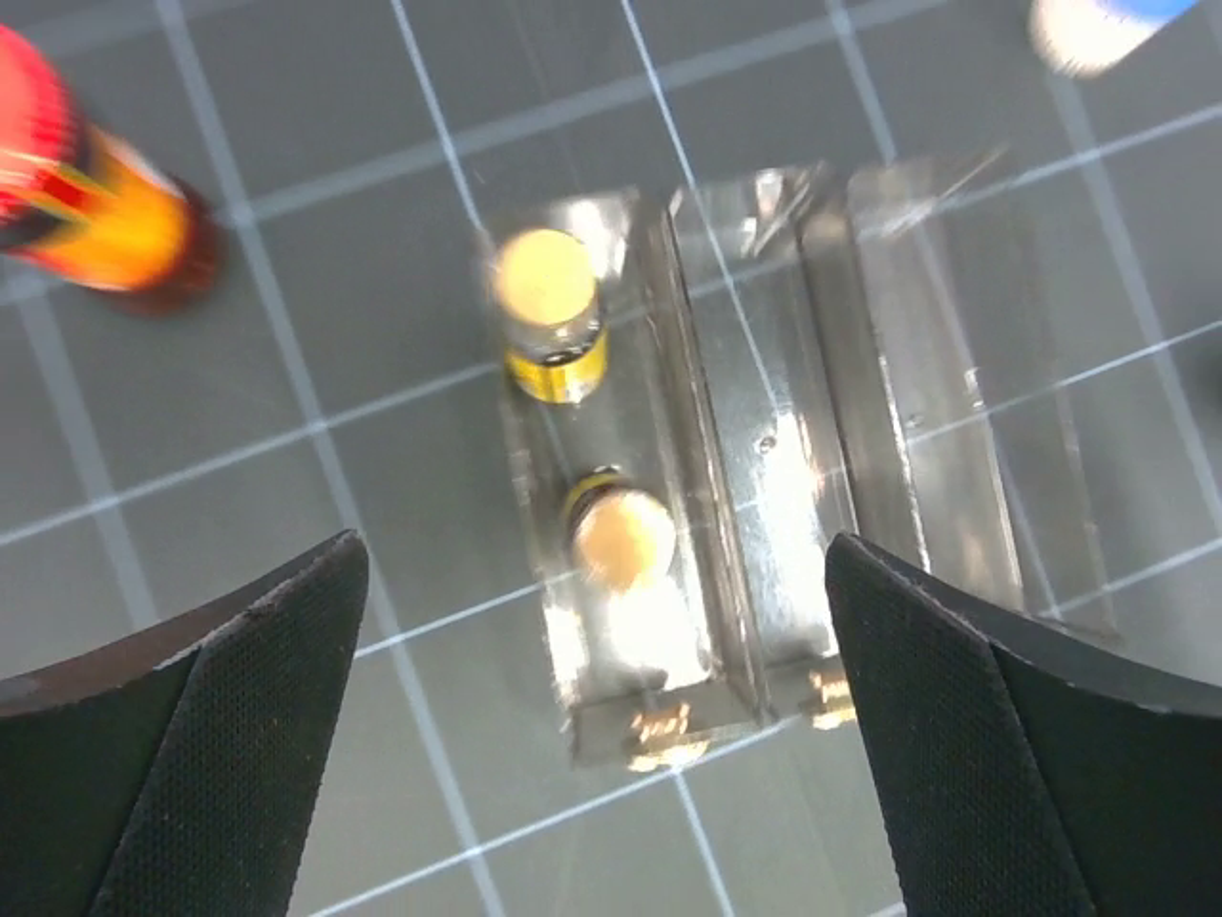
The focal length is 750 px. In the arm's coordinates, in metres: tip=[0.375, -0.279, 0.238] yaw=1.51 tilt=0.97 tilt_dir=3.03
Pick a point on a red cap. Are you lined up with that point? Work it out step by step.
Red cap: at (35, 109)
Where the gripper would land if lowered straight down: (581, 548)
Gap right in the image: about -0.165 m
Gap up in the image: about 0.132 m
Image right, in the arm's axes = (cos(yaw), sin(yaw)) = (cos(1.51), sin(1.51)) = (0.061, 0.998)
Image up, in the arm's axes = (-sin(yaw), cos(yaw)) = (-0.998, 0.061)
Move = gap right * image right + gap up * image up = -0.165 * (0.061, 0.998) + 0.132 * (-0.998, 0.061) = (-0.142, -0.157) m
Goal = tip + move = (0.375, -0.279) + (-0.142, -0.157) = (0.233, -0.436) m
Length of the move = sqrt((-0.142)^2 + (-0.157)^2) = 0.212 m
Lined up (within 0.02 m)? 0.212 >= 0.02, so no
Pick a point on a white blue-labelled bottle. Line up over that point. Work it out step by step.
White blue-labelled bottle: at (1083, 37)
Where the gripper would land if lowered straight down: (581, 548)
Gap right in the image: about 0.257 m
Gap up in the image: about 0.252 m
Image right, in the arm's axes = (cos(yaw), sin(yaw)) = (cos(1.51), sin(1.51)) = (0.061, 0.998)
Image up, in the arm's axes = (-sin(yaw), cos(yaw)) = (-0.998, 0.061)
Move = gap right * image right + gap up * image up = 0.257 * (0.061, 0.998) + 0.252 * (-0.998, 0.061) = (-0.236, 0.272) m
Goal = tip + move = (0.375, -0.279) + (-0.236, 0.272) = (0.139, -0.007) m
Length of the move = sqrt((-0.236)^2 + 0.272^2) = 0.360 m
Lined up already (within 0.02 m)? 0.360 >= 0.02, so no
